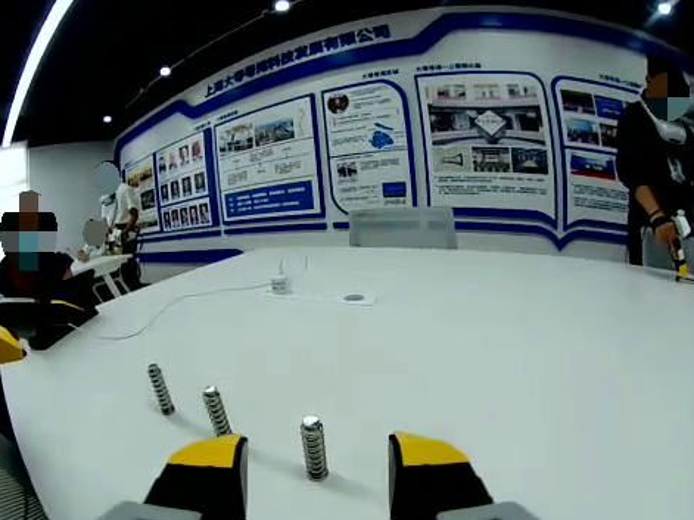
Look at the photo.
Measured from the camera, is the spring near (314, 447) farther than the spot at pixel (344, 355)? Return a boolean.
false
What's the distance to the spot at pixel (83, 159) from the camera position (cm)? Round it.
~329 cm
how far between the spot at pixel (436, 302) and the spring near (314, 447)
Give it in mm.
~428 mm
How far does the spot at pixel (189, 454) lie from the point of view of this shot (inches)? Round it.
~3 in
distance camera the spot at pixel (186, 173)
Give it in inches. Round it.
~121 in
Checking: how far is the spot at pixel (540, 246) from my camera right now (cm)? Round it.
~192 cm
